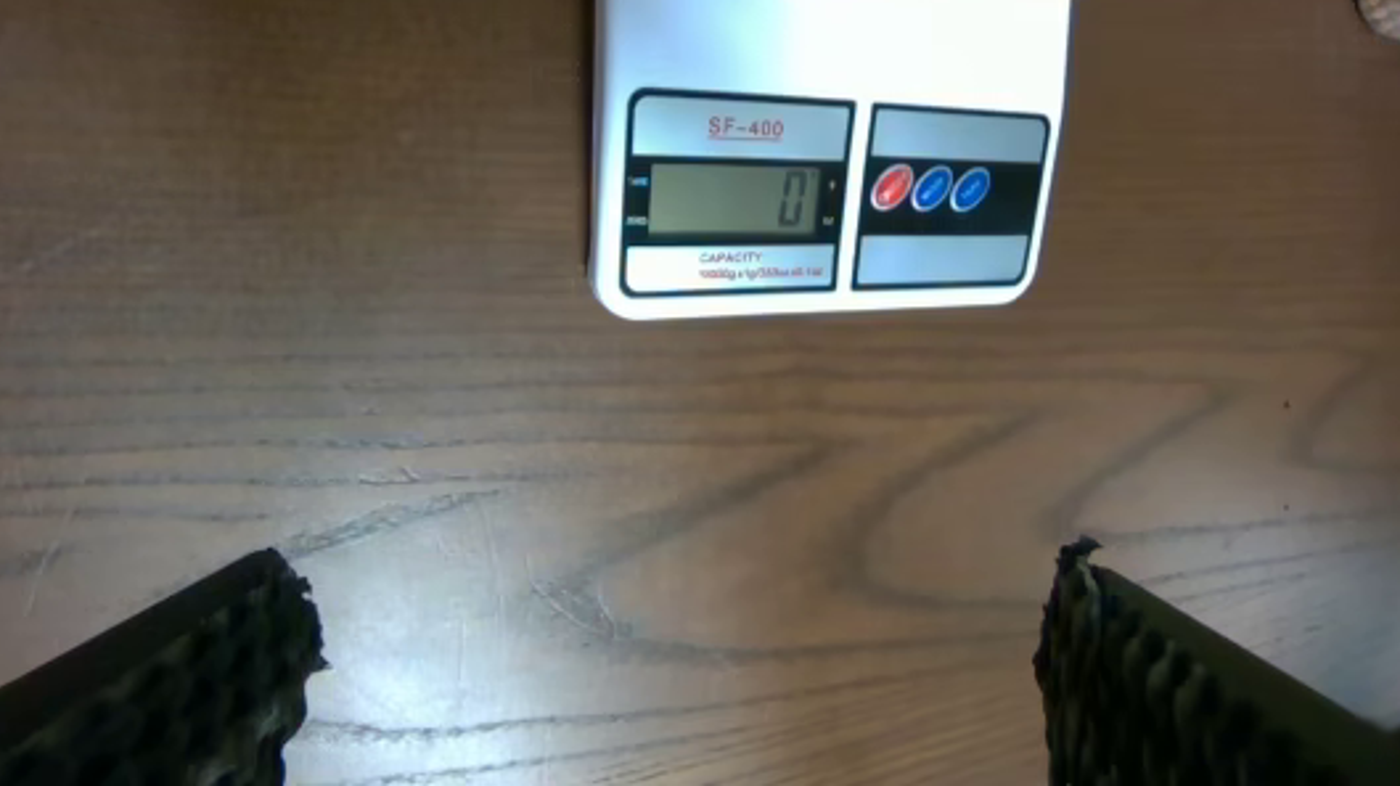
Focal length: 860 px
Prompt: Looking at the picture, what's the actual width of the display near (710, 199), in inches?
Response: 0.7 inches.

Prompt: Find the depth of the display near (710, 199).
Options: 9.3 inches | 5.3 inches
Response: 9.3 inches

